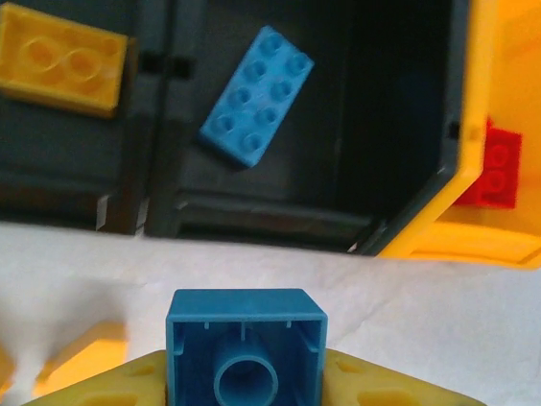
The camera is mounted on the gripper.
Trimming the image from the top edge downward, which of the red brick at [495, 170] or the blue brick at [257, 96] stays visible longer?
the red brick
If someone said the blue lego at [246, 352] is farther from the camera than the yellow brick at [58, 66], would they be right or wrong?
wrong
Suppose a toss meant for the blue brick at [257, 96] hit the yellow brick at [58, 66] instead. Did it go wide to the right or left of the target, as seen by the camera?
left
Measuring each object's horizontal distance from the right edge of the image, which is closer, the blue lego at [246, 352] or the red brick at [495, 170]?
the red brick
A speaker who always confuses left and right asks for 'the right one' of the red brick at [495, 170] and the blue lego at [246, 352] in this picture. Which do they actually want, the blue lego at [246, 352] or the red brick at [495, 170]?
the blue lego
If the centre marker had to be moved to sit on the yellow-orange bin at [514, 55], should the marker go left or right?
right
